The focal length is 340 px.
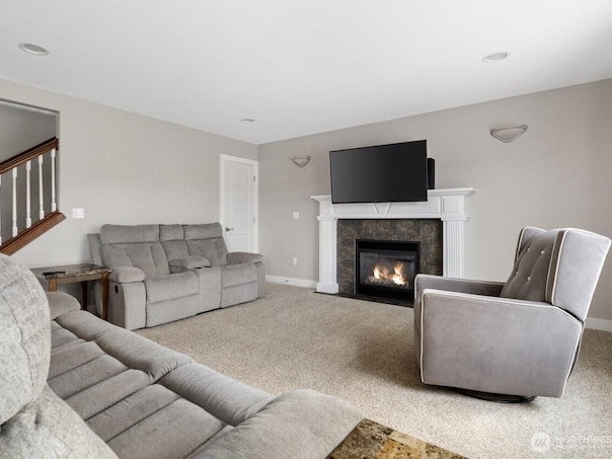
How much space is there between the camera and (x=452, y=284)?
265 cm

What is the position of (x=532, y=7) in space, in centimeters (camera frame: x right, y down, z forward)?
(145, -142, 217)

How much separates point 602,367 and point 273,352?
7.93 ft

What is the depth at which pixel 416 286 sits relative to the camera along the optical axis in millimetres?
2761

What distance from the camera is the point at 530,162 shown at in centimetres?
365

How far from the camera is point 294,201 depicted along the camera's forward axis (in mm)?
5564

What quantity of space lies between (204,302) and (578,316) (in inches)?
130

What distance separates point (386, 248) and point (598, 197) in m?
2.29

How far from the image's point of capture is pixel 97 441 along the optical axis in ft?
1.90

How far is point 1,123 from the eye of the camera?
4116 mm

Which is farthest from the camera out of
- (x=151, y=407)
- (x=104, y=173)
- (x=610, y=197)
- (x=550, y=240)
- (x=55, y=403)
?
(x=104, y=173)

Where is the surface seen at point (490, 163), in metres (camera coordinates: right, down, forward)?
(2.12, -0.75, 3.88)

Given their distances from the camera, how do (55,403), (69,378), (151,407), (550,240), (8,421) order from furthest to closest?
(550,240) > (69,378) > (151,407) > (55,403) > (8,421)

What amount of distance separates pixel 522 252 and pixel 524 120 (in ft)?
6.50

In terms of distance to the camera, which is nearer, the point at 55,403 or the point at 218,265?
the point at 55,403

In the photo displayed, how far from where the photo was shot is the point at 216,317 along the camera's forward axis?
3.70 meters

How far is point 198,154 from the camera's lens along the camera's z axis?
5050 millimetres

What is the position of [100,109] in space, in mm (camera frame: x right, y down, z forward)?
(-2366, -1380, 3956)

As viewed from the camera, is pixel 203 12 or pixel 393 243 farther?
pixel 393 243

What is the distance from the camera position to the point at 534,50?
272cm

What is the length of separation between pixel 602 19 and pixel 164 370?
133 inches

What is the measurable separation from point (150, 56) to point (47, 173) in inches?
90.0

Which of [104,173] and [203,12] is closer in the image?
[203,12]
